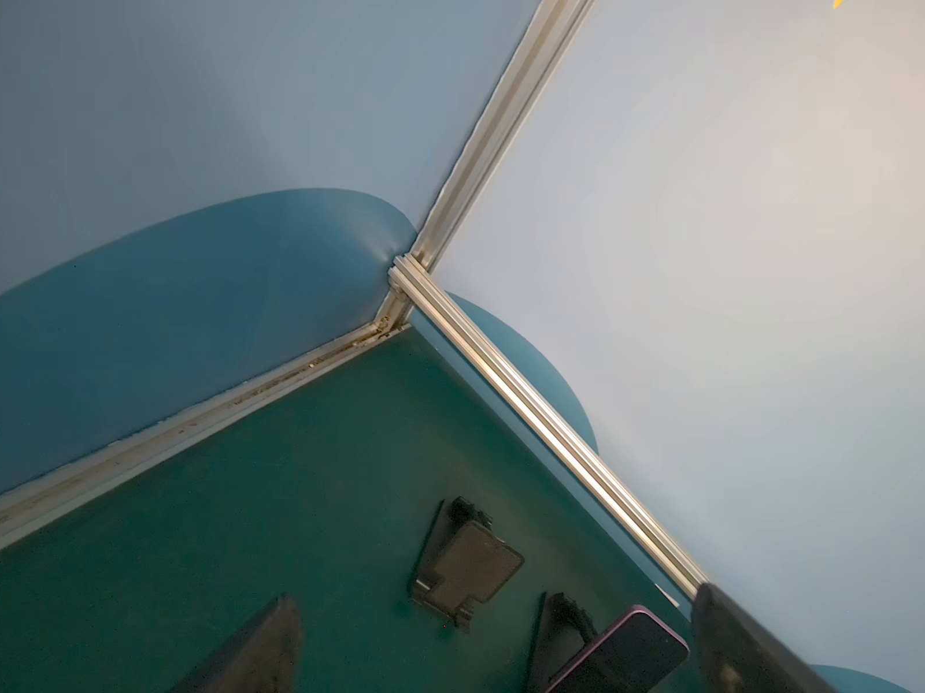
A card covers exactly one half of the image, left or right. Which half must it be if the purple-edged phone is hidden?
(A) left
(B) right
B

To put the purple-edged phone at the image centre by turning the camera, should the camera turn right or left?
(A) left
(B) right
B

